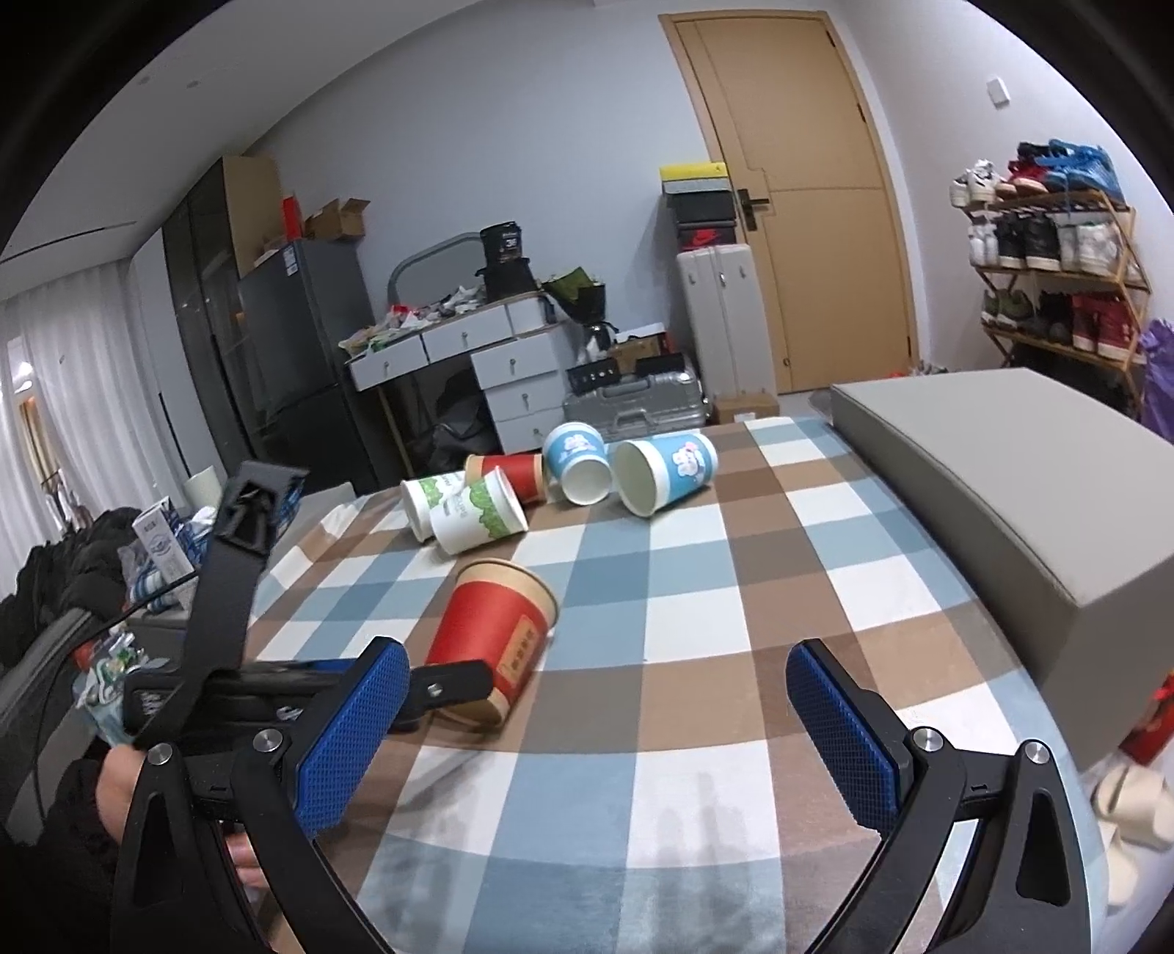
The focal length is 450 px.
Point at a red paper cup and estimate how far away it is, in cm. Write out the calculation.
Position in the image: (499, 617)
Endpoints: (440, 622), (535, 664)
Apparent span = sqrt((535 - 440)^2 + (664 - 622)^2) = 104 px
Physical span: about 5.8 cm
Distance from the camera = focal length * physical span / apparent span = 450 * 5.8 / 104 = 25.1 cm
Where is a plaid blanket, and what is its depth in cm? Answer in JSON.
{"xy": [654, 800], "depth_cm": 17.2}
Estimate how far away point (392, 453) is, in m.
2.07
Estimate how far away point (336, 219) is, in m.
1.66
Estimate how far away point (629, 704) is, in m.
0.23
